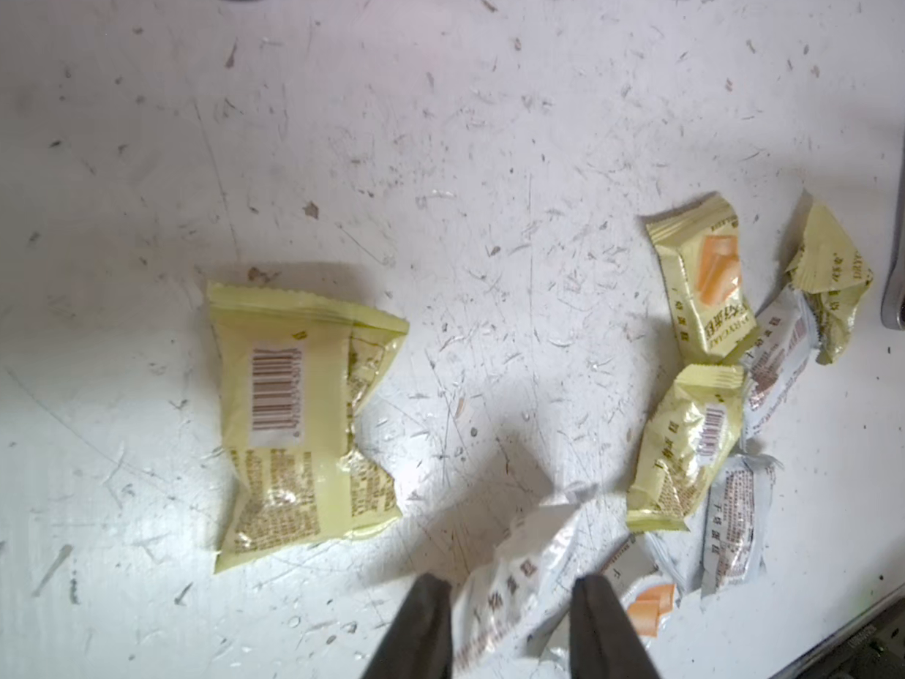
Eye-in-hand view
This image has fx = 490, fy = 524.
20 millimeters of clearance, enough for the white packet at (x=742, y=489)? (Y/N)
N
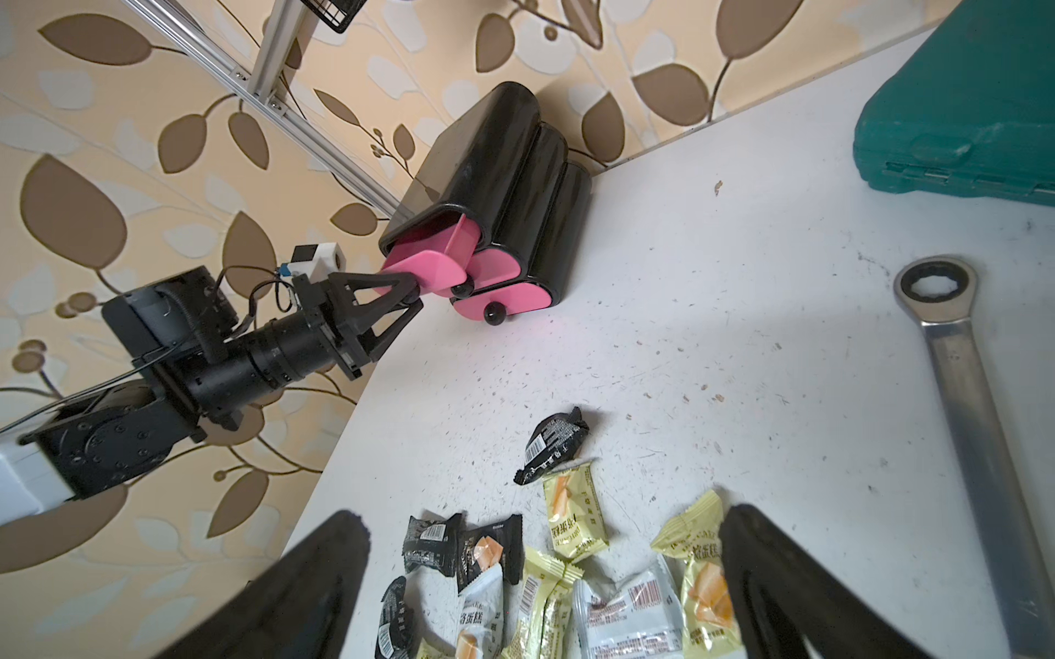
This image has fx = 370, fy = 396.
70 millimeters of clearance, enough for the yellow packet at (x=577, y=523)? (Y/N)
Y
